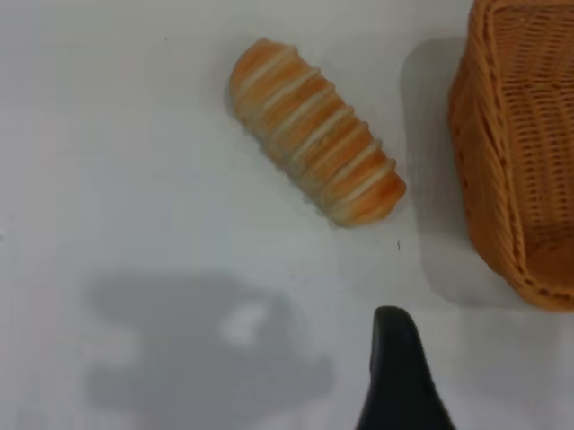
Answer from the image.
depth of the point at (429, 160)
I need it in mm. Return JSON. -> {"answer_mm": 412}
Distance of the bread at (313, 130) from the lens, in mm? Return JSON. -> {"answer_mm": 355}
The point at (317, 102) — depth, in mm? Return JSON. -> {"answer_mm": 360}
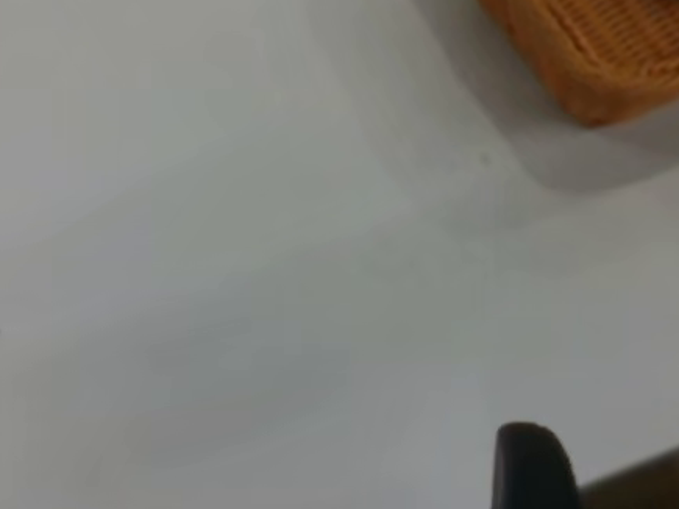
depth of the basket at (586, 44)
I need it in mm. Return JSON. -> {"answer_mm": 443}
Distance of the point at (415, 7) from the lens, in mm? Return JSON. -> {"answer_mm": 570}
The point at (189, 195) — depth, in mm? Return JSON. -> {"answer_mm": 516}
